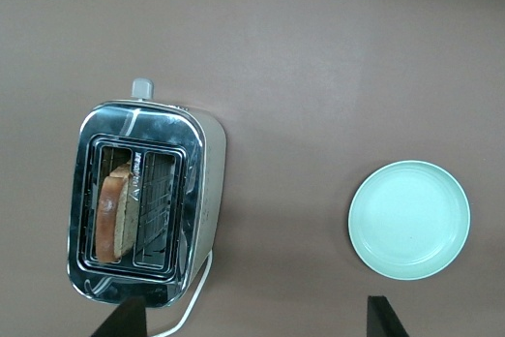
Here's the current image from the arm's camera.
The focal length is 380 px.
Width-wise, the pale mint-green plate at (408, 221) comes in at 20 centimeters.
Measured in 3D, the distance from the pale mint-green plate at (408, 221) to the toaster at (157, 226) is 40 centimeters.
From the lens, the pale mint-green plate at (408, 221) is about 62 centimeters away.
